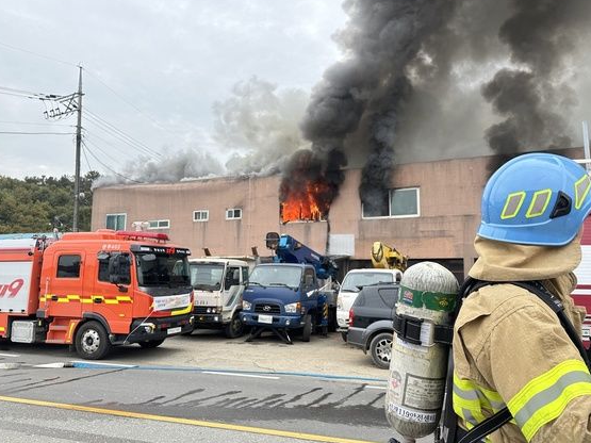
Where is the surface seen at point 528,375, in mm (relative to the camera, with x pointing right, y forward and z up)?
(569, 1155, -376)

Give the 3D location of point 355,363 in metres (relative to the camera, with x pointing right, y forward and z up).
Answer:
(1.20, 9.60, -2.86)

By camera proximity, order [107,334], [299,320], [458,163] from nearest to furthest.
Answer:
[107,334], [299,320], [458,163]

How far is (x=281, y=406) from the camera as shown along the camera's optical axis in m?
5.78

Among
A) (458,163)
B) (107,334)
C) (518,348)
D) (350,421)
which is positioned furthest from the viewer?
(458,163)

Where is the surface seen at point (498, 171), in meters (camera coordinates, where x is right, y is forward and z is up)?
(0.66, 1.53, 0.16)

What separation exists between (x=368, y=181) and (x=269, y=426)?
1517 centimetres

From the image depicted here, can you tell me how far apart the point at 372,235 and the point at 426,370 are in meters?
17.7

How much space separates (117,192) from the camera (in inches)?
980

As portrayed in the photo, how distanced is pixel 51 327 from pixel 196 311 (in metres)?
3.63

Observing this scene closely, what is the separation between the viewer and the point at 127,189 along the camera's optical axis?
2467cm

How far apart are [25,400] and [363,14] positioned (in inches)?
935

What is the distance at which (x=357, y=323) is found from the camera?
9.48 metres

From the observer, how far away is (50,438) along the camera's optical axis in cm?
448

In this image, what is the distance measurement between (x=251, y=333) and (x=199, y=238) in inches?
426

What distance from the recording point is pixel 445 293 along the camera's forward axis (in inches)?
65.6

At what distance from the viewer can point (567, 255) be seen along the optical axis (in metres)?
1.35

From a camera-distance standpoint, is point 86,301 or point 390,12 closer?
point 86,301

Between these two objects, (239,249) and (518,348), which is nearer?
(518,348)

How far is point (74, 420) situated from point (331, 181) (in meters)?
16.4

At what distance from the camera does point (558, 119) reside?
65.1ft

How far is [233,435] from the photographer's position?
4.61 m

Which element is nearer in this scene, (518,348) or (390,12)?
(518,348)
